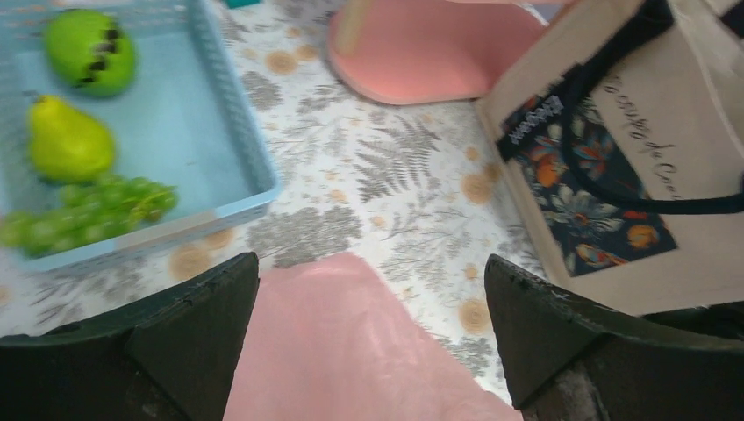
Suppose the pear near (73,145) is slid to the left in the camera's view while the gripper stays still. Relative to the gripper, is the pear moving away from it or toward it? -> away from it
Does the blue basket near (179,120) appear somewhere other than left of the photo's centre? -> no
